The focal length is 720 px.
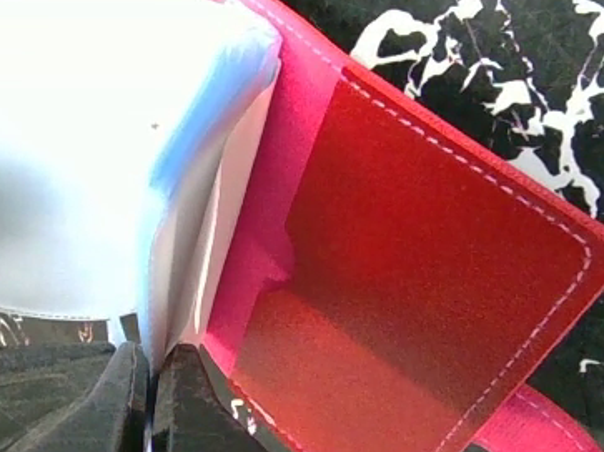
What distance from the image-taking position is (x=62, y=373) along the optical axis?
12.8 cm

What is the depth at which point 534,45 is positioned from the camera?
143 mm

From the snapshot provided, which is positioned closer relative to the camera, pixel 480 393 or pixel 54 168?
pixel 480 393

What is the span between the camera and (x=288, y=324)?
0.556 ft

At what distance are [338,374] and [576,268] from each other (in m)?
0.061

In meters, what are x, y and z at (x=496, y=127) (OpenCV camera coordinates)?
(0.038, -0.019, 0.152)

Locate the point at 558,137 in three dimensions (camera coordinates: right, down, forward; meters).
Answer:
(0.048, -0.017, 0.146)

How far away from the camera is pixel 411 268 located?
0.467 feet

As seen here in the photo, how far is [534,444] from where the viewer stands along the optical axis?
15.8 cm

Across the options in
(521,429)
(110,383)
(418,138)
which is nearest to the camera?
(110,383)

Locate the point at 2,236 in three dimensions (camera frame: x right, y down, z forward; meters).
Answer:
(-0.075, 0.002, 0.171)

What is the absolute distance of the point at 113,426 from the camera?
92 mm

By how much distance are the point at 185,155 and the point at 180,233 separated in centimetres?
1.5

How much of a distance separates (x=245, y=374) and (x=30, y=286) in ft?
0.198

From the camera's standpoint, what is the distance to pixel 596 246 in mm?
120

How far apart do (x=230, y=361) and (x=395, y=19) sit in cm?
9.2

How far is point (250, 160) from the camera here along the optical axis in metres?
0.156

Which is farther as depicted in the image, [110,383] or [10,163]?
[10,163]

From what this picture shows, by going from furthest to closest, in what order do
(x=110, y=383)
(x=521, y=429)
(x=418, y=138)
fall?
(x=521, y=429), (x=418, y=138), (x=110, y=383)

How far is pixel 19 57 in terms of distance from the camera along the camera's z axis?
0.151 metres

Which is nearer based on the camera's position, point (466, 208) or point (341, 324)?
point (466, 208)

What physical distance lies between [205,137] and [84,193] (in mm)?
49

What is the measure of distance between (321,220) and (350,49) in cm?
3.9
